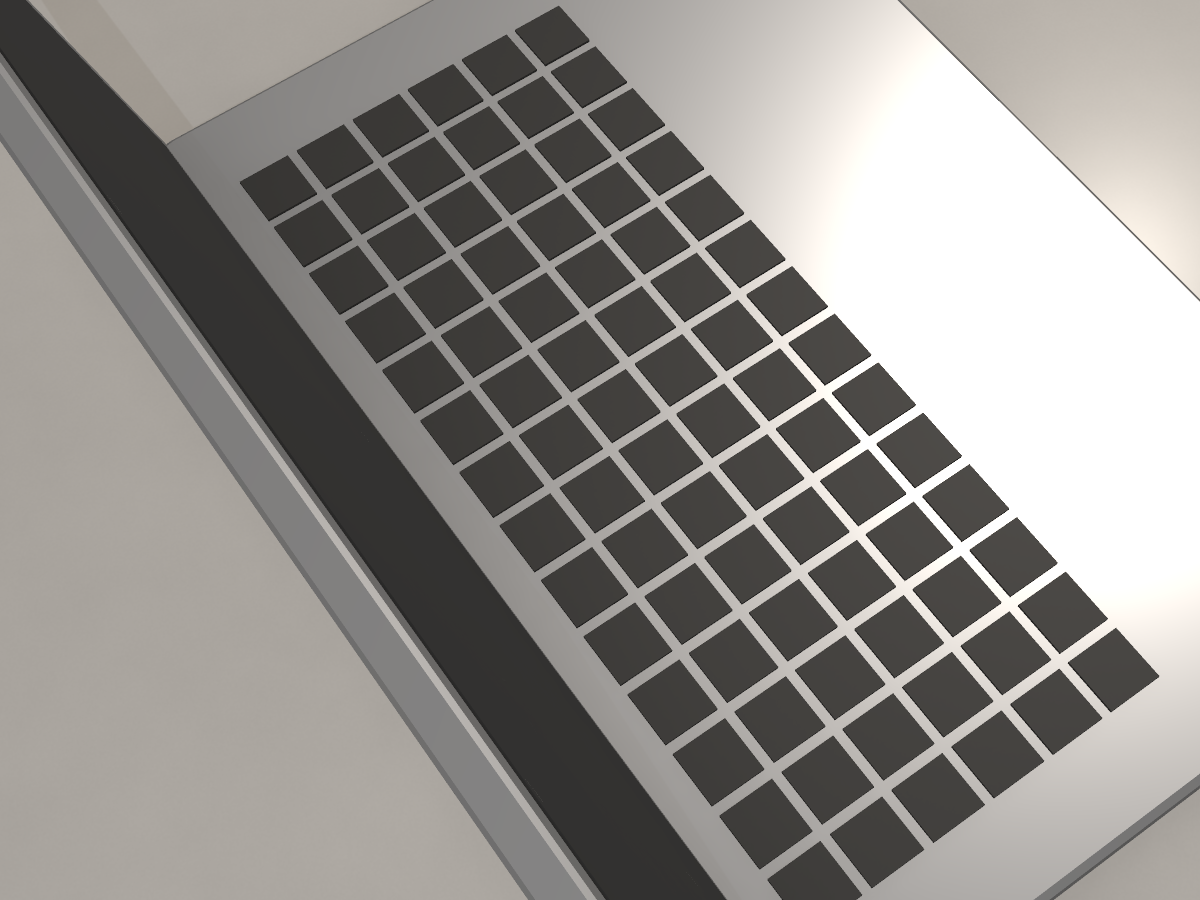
The laptop near <687, 430> — depth?
Answer:
52.0 cm
Compare the surface at <728, 142> with the surface at <366, 802>: which one is closer to the camera?
Answer:
The surface at <366, 802>
The surface at <24, 150>: more than 80 cm from the lens or not? True or false?
Answer:
False
what is distance of the surface at <838, 811> to the camera
Answer:
47.0 cm
Let me know the depth of the surface at <545, 497>.
Answer:
51.0 cm
I'd like the distance from the camera to the surface at <668, 781>.
Answer:
47.5 cm
How far from the camera would you say the surface at <548, 550> is?
Answer:
50.3 cm
